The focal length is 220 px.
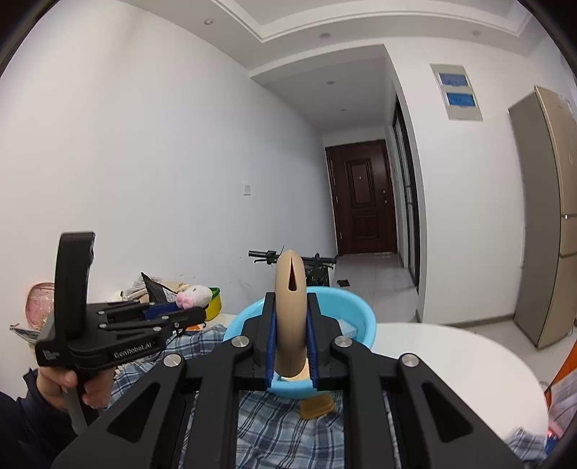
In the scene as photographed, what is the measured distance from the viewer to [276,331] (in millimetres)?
99

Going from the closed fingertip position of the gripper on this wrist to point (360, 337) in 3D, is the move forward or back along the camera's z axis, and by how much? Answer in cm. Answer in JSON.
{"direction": "forward", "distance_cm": 26.9}

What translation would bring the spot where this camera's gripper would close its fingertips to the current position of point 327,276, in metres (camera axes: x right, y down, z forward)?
(0.393, 0.300, 2.008)

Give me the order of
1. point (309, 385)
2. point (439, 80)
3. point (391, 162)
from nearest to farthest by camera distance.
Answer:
point (309, 385)
point (439, 80)
point (391, 162)

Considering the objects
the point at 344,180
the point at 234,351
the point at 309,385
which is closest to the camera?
the point at 234,351

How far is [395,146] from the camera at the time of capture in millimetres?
2830

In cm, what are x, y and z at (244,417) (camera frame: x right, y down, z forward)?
(-7.9, 32.5, 30.9)

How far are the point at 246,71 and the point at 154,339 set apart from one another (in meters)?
2.219

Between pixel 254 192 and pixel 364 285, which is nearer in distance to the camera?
pixel 254 192

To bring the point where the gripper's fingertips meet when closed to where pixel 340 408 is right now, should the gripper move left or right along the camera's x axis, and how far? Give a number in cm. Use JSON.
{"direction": "right", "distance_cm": 8.8}

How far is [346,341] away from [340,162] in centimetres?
439.0

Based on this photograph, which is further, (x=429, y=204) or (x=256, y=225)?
(x=256, y=225)

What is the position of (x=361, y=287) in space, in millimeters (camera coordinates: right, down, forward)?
(969, 589, 2719)

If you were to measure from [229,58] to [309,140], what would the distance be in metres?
1.998

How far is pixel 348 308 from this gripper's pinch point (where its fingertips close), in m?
0.383

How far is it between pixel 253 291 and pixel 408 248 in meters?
2.572

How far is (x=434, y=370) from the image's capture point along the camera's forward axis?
1.101ft

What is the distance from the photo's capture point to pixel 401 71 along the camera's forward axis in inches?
44.93

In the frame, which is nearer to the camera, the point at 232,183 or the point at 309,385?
the point at 309,385

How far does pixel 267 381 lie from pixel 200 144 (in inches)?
53.06

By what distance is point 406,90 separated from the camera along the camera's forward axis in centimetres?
117.3

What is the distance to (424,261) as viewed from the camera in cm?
144.3

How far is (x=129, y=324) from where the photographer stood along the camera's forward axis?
0.142 m

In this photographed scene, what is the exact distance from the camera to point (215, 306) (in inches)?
30.36

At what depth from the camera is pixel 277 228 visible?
2021 mm

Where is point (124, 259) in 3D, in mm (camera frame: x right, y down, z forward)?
(-663, 71, 729)

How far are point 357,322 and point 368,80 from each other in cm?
258.1
